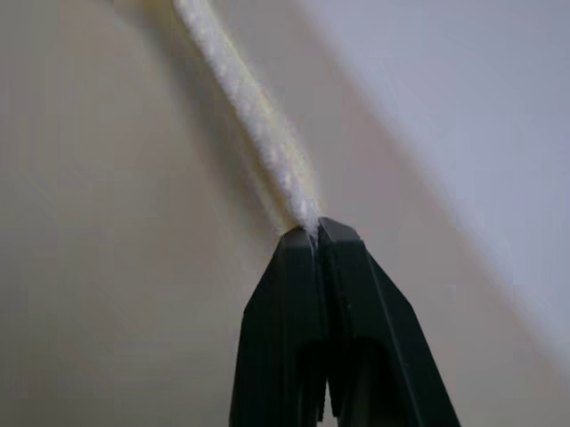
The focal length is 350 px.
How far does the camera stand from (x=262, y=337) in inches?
2.36

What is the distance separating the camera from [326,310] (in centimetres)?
6.7

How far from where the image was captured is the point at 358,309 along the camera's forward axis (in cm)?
6.1

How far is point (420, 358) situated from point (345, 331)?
1.3cm

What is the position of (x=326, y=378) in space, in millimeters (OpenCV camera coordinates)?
(8, 30, 63)

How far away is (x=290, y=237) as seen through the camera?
0.262 ft

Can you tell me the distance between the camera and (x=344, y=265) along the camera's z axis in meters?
0.068

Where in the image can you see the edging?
(258, 133)

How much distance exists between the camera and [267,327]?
2.42 inches

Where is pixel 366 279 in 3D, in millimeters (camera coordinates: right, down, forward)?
(16, 13, 66)

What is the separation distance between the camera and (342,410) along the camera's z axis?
66 mm

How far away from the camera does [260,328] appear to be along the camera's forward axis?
61 mm
